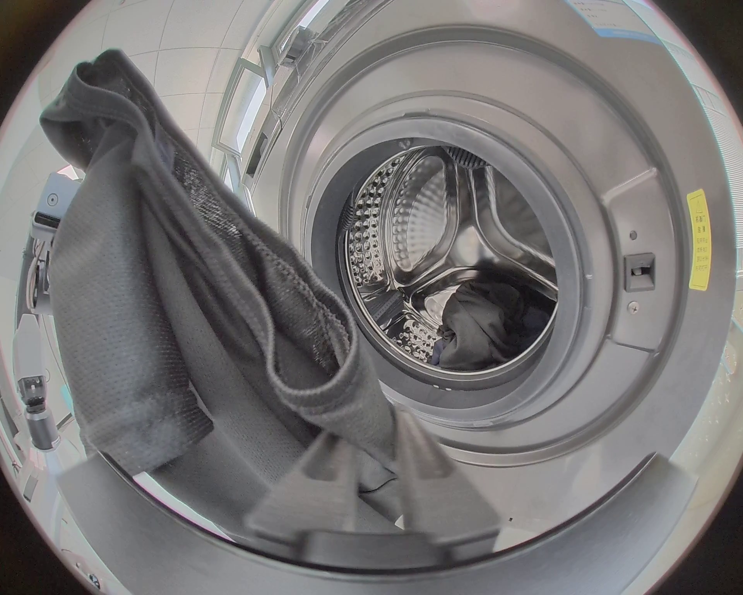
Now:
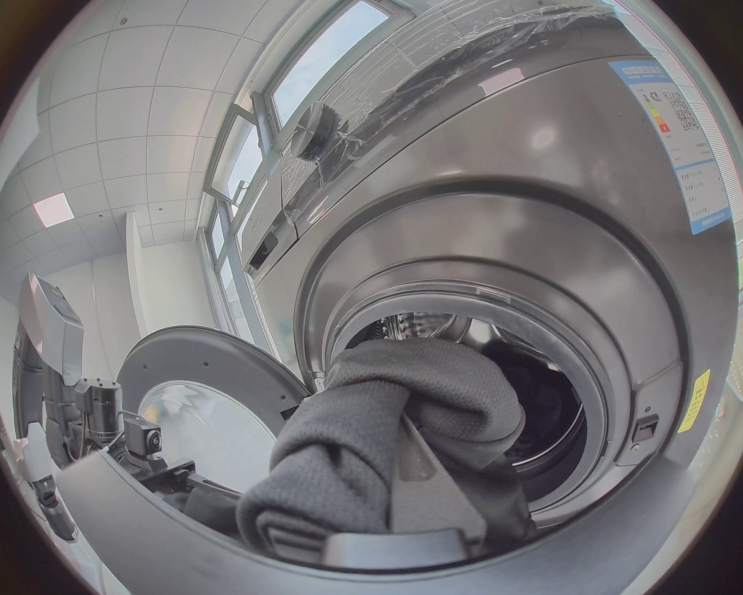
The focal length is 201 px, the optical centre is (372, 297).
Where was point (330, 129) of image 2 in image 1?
[306, 40]
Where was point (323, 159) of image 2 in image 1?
[299, 61]
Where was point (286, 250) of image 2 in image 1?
[273, 143]
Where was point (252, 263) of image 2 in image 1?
[249, 171]
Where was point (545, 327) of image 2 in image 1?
[466, 125]
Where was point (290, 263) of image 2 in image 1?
[276, 154]
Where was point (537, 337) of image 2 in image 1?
[460, 135]
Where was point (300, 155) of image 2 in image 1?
[283, 62]
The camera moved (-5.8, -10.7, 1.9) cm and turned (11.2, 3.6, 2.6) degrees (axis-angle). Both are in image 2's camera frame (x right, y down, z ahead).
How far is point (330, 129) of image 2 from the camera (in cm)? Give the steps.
Match in image 1: (306, 40)
Lens distortion: too large to triangulate
Estimated depth: about 14.2 cm
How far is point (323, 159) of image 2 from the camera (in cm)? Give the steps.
Match in image 1: (299, 61)
Lens distortion: too large to triangulate
Estimated depth: about 15.4 cm
